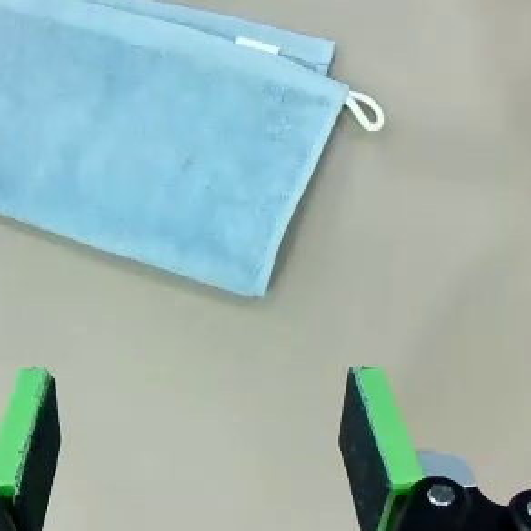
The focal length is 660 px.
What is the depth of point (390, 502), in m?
0.12
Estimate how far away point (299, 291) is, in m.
0.42
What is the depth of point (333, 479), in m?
0.41
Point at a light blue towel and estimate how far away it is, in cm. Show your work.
Pixel: (111, 122)
Edge pixels: (66, 234), (141, 0)
Size in pixels = √((141 - 66)² + (234 - 0)²) = 246 px
Actual size ≈ 18.0 cm
Distance from the camera = focal length · actual size / size in pixels = 660 · 18.0 / 246 = 48.3 cm
